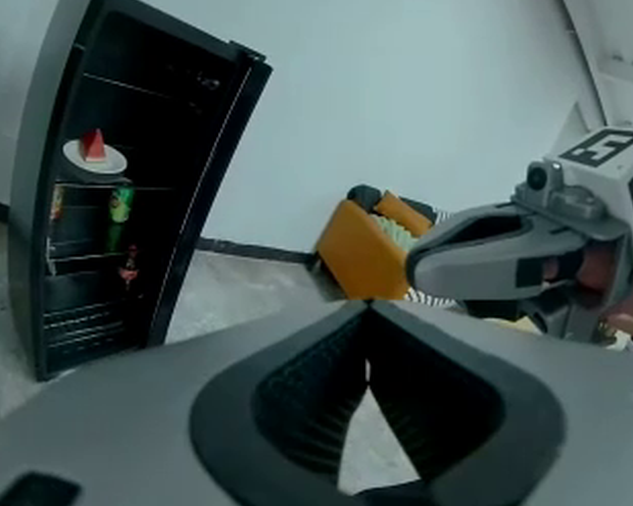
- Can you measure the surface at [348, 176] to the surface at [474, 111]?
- 3.4 ft.
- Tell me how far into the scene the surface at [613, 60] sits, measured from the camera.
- 5.7 ft.
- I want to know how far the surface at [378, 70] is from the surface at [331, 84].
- 0.9 ft.
